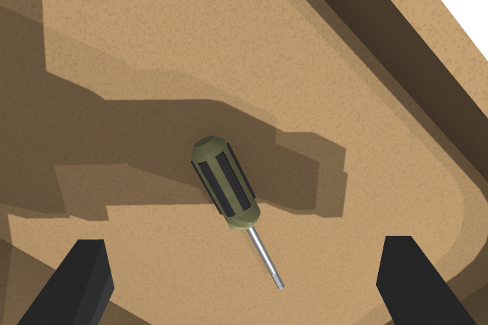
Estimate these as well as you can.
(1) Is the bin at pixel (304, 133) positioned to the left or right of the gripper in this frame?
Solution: right
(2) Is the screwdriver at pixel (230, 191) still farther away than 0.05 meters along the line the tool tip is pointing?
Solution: no
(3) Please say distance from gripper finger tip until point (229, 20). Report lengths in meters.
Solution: around 0.083 meters
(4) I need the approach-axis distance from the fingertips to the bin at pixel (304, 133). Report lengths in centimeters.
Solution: around 3.5 centimeters
